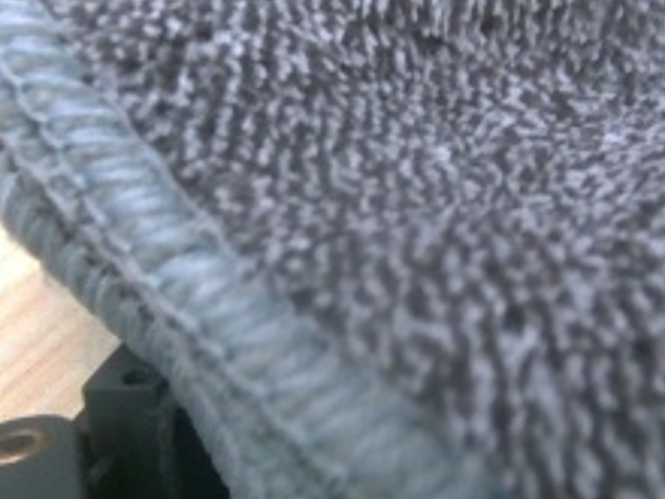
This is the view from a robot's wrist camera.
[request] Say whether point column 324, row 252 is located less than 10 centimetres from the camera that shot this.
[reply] yep
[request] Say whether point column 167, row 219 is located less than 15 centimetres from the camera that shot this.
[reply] yep
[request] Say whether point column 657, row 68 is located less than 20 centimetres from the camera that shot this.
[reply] yep
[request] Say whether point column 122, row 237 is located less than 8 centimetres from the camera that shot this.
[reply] yep
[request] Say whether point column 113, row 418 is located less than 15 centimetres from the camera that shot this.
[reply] yep
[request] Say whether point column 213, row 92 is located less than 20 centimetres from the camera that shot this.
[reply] yep
